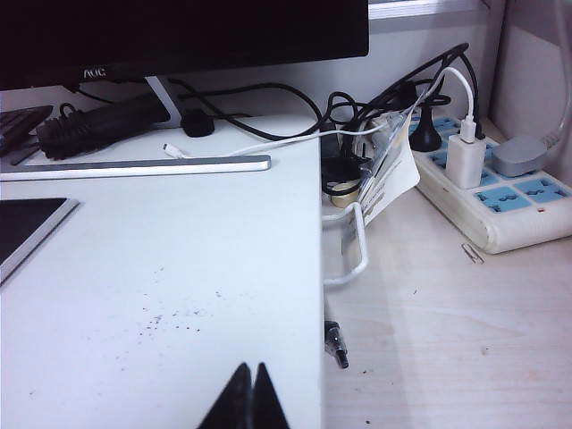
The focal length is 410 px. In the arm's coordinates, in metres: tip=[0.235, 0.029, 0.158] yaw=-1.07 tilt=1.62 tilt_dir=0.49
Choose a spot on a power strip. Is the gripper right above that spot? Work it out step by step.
Power strip: pixel (500, 188)
Where the gripper would land: below the image
Gap right in the image ~ 0.183 m
Gap up in the image ~ 0.272 m
Image right, in the arm's axes = (cos(yaw), sin(yaw)) = (cos(-1.07), sin(-1.07)) = (0.480, -0.877)
Image up, in the arm's axes = (-sin(yaw), cos(yaw)) = (0.877, 0.480)
Move = gap right * image right + gap up * image up = 0.183 * (0.480, -0.877) + 0.272 * (0.877, 0.480) = (0.326, -0.030) m
Goal = tip + move = (0.235, 0.029) + (0.326, -0.030) = (0.561, -0.001) m
Distance to move = sqrt(0.326**2 + (-0.030)**2) = 0.327 m
Lined up (within 0.02 m)? 0.327 >= 0.02, so no
